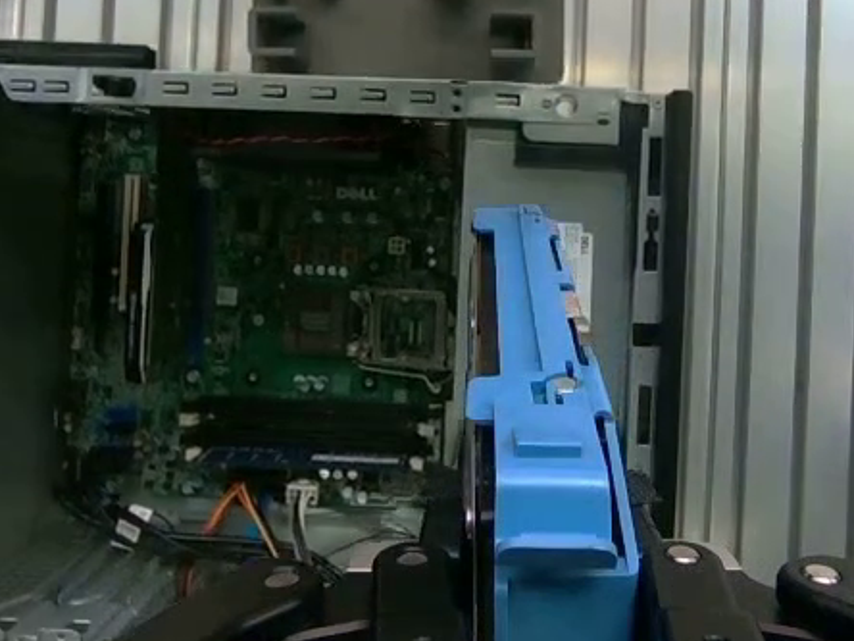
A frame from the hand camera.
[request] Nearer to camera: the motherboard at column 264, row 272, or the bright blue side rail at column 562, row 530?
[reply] the bright blue side rail
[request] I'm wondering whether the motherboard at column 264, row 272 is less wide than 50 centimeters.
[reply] yes
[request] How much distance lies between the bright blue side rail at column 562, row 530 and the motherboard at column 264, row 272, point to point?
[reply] 15.8 inches
